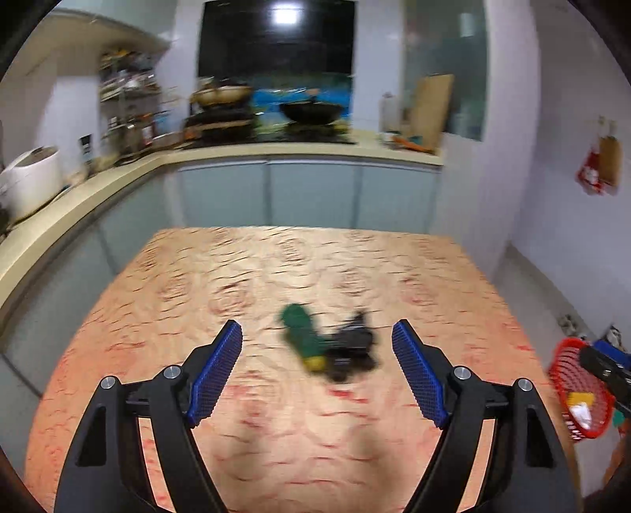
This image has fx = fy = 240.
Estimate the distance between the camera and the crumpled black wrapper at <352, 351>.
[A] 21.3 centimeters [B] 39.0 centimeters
[A]
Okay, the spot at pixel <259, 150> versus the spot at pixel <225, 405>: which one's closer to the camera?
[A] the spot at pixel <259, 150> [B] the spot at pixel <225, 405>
[B]
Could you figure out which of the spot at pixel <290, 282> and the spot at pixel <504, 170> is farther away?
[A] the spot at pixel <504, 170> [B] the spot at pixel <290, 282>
[A]
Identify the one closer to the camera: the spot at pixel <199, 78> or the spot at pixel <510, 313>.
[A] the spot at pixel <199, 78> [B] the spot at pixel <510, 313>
[B]
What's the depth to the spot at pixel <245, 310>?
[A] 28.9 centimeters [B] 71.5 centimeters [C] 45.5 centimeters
[A]
